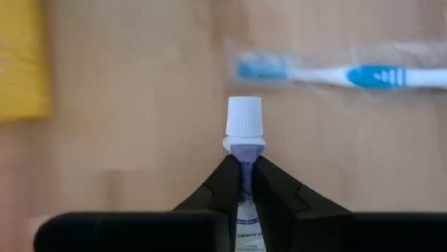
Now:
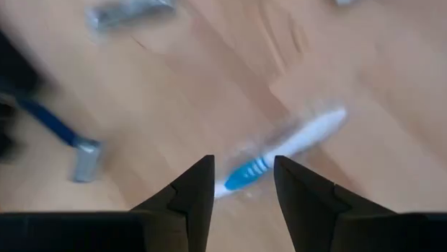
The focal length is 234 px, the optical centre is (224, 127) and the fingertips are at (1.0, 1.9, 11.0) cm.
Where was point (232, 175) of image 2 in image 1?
[364, 68]
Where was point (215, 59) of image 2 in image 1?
out of view
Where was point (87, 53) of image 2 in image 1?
out of view
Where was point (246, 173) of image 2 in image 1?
[378, 75]
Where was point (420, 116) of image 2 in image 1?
out of view
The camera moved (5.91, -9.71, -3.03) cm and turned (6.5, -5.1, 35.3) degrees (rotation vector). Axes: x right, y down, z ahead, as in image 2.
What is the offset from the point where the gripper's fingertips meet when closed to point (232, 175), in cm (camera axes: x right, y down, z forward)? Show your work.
In image 1: (364, 68)
Lens distortion: small
With the camera's turn undone = (364, 68) rotated by (-6.5, 5.1, -35.3) degrees = (332, 16)
Shift in y = 16 − 175 = -159 px
Pixels from centre = 16 − 127 = -111 px
Depth = (focal length × move down − pixels from centre × move ahead) / shift = (234 × (-9.71) − (-111) × (-3.03)) / (-159) = (-2272.14 − 336.33) / (-159) = -2608.47 / (-159) = 16.4 cm
Right of the camera = (x − centre x) × depth / focal length = (232 − 224) × 16.4 / 234 = 0.6 cm
Down from the camera = (y − centre y) × depth / focal length = (175 − 127) × 16.4 / 234 = 3.4 cm
Offset = (right, down, depth) − fingertips = (0.6, 3.4, 16.4) − (1.0, 1.9, 11.0) = (-0.4, 1.5, 5.4) cm
Between the fingers? no
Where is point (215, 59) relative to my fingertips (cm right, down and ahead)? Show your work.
In image 1: out of view, so can't triangulate
Estimated depth ≈ 17.7 cm
Right of the camera = (x − centre x) × depth / focal length = (215 − 224) × 17.7 / 234 = -0.7 cm
Down from the camera = (y − centre y) × depth / focal length = (59 − 127) × 17.7 / 234 = -5.1 cm
Offset = (right, down, depth) − fingertips = (-0.7, -5.1, 17.7) − (1.0, 1.9, 11.0) = (-1.7, -7.0, 6.7) cm
Between the fingers? no
